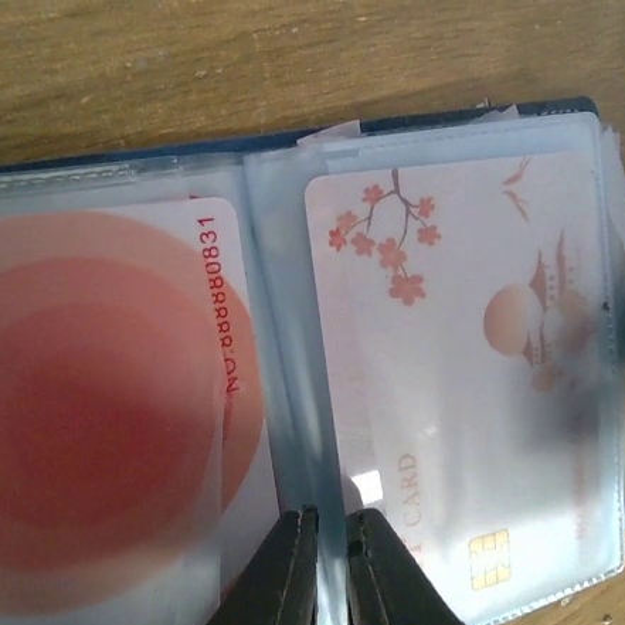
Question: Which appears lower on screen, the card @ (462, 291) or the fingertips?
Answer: the fingertips

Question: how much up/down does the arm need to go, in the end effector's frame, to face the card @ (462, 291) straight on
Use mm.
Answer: up: 40 millimeters

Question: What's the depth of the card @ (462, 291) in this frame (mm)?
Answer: 94 millimeters

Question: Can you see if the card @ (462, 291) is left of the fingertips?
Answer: no

